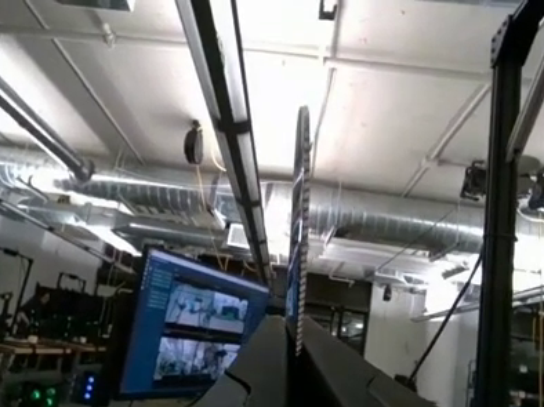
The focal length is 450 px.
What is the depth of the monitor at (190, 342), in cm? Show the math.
Actual size ≈ 41.0 cm
Edge pixels: (178, 397), (208, 266)
Size in pixels = √((208 - 178)² + (397 - 266)²) = 134 px
Distance from the camera = focal length · actual size / size in pixels = 450 · 41.0 / 134 = 137.7 cm
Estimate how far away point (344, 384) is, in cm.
7.1
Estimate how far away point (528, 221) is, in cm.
376.4
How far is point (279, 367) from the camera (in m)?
0.078
